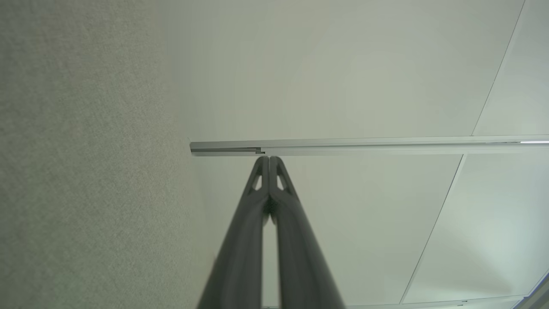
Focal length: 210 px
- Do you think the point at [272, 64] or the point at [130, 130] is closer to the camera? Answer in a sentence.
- That would be the point at [130, 130].
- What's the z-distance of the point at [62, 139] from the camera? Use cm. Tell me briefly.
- Roughly 15.6 cm.
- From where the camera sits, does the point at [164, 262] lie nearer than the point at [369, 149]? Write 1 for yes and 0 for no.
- 1
